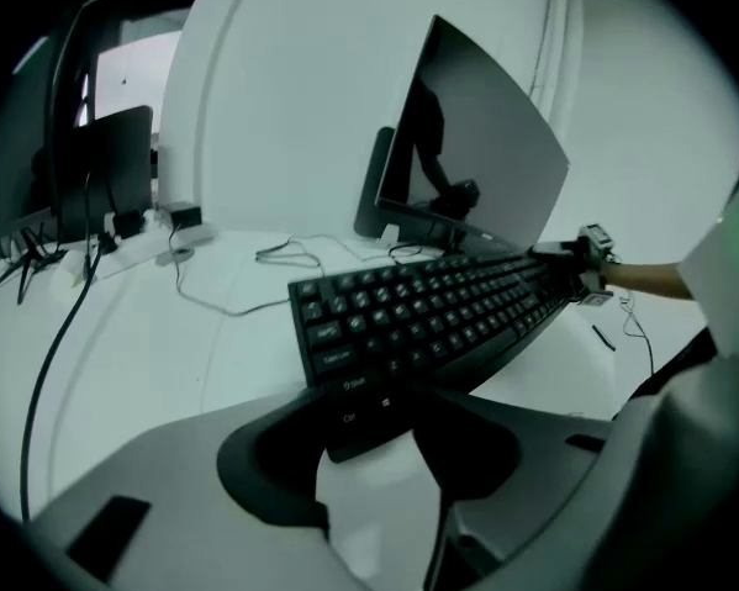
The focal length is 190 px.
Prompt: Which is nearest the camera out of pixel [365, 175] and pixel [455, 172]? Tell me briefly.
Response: Pixel [455, 172] is the nearer one.

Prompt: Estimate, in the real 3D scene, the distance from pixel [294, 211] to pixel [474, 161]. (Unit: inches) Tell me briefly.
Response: It comes to 15 inches.

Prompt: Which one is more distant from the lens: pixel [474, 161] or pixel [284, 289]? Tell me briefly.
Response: Pixel [474, 161] is deeper.

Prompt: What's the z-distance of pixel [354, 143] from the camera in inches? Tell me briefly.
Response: Roughly 12 inches.

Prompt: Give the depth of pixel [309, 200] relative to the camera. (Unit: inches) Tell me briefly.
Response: 14 inches from the camera.

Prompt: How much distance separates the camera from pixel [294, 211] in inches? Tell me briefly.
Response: Depth: 14 inches.

